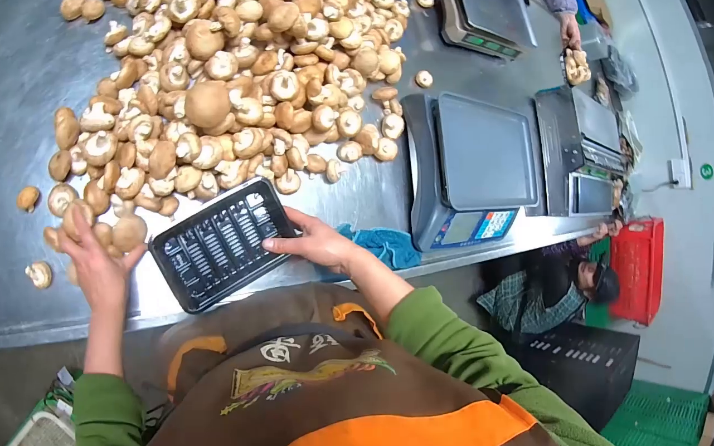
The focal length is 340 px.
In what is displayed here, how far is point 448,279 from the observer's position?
193.2 cm

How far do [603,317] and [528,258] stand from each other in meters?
0.624

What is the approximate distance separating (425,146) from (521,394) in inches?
20.24

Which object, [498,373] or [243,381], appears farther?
[498,373]

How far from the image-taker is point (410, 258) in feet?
2.318

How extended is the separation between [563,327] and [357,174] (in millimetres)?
1834

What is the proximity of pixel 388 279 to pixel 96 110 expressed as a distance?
0.510 metres

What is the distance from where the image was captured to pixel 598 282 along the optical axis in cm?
121.6

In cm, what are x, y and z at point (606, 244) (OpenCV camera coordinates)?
(155.2, 9.8, 171.0)

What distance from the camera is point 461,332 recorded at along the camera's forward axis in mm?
396

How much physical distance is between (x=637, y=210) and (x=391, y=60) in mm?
1922

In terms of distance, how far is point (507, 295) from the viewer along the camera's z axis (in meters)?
1.633

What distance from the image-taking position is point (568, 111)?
0.918 metres

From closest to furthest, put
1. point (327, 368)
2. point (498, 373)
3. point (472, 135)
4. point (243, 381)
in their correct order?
point (243, 381), point (327, 368), point (498, 373), point (472, 135)

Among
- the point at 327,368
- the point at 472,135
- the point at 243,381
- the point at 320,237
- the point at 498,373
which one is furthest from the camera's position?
the point at 472,135

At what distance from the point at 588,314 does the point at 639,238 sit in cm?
54.0

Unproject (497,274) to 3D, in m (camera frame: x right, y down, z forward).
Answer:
(0.774, 0.273, 1.762)

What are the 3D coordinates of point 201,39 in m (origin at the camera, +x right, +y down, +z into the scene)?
(-0.253, -0.307, 0.461)

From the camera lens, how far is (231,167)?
49.5 cm

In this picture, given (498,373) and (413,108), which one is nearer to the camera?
(498,373)

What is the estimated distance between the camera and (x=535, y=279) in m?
1.543

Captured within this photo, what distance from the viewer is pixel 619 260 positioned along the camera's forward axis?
1.481 m

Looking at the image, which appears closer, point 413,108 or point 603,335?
point 413,108
